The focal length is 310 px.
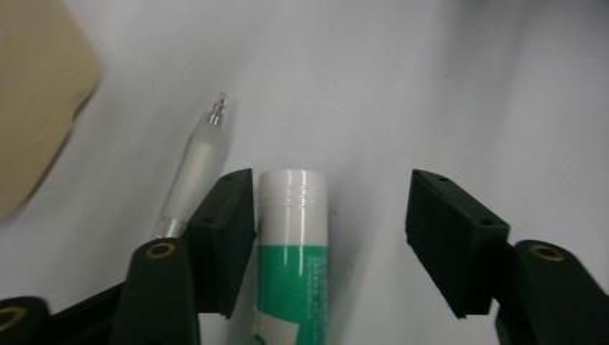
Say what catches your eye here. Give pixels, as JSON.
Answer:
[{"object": "clear pen", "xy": [197, 168]}]

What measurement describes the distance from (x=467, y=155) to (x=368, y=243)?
6.7 cm

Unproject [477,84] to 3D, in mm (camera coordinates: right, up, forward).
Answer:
(91, 47, 164)

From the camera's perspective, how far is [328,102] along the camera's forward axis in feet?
0.480

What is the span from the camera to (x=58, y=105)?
0.348 ft

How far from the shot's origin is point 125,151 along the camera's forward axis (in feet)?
0.411

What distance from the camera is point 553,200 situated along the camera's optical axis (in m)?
0.152

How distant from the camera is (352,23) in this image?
6.33 inches

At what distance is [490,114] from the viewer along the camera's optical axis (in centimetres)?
16.0

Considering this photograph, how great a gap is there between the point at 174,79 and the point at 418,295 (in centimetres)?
13.9

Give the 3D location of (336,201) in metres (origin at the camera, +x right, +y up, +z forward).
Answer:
(0.014, -0.013, 0.134)

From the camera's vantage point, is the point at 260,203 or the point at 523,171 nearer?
the point at 260,203

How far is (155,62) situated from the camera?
138 mm

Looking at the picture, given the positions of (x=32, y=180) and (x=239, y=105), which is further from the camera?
(x=239, y=105)

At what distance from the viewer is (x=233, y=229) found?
0.242 feet

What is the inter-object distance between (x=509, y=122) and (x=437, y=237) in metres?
0.114

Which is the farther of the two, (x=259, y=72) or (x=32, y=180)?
(x=259, y=72)

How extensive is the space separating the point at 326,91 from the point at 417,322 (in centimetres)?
10.8
